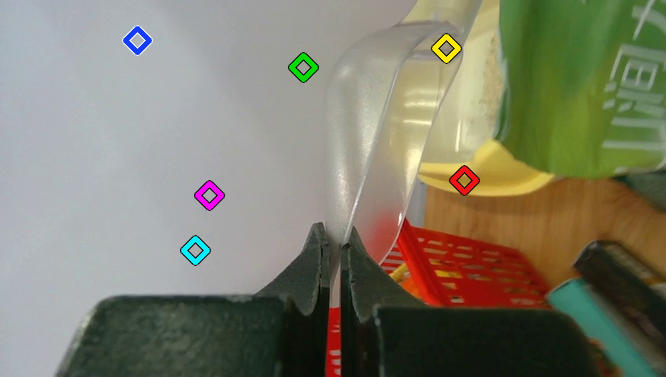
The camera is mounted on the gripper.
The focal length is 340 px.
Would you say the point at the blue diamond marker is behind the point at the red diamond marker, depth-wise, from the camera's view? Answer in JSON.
{"estimate": true}
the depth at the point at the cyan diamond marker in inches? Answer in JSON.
{"estimate_in": 22.1}
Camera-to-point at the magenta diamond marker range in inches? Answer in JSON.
{"estimate_in": 22.3}
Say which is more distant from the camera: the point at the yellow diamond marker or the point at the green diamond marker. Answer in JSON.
{"estimate": "point at the green diamond marker"}
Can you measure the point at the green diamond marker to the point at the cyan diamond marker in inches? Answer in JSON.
{"estimate_in": 14.7}
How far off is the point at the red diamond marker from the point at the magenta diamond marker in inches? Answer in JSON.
{"estimate_in": 15.8}
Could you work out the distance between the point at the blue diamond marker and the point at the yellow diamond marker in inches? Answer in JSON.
{"estimate_in": 21.0}
